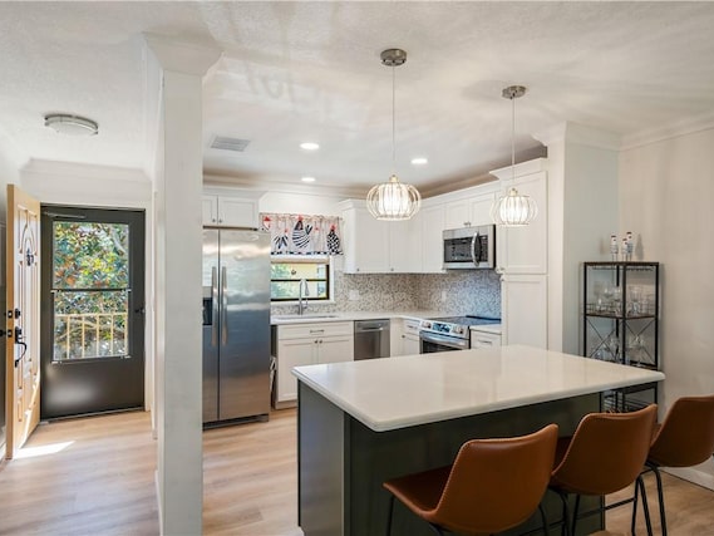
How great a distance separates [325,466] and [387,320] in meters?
3.11

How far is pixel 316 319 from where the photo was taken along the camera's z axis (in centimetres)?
482

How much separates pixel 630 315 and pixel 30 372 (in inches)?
186

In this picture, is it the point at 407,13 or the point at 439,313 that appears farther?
the point at 439,313

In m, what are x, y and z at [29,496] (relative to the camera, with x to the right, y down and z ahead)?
(-2.05, 1.43, 2.96)

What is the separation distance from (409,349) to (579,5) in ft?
12.5

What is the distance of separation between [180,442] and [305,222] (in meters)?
3.53

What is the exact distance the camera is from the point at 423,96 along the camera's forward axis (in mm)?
2651

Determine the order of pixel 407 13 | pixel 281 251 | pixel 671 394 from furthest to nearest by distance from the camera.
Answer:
1. pixel 281 251
2. pixel 671 394
3. pixel 407 13

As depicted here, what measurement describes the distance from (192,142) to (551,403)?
6.96 feet

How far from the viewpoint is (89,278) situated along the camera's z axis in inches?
179

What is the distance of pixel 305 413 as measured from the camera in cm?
234

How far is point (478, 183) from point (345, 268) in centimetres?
178

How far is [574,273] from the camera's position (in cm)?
331

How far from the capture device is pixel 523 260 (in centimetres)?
362

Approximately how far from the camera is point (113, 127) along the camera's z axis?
10.5 ft

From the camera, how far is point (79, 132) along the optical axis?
3165 mm

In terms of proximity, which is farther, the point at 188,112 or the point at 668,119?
the point at 668,119

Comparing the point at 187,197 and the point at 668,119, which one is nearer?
the point at 187,197

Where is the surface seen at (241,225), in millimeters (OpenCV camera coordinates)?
(-1123, -416, 4543)

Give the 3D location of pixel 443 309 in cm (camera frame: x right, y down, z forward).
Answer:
(104, 49, 550)

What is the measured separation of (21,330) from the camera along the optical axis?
144 inches

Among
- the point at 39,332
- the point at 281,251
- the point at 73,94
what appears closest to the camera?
the point at 73,94
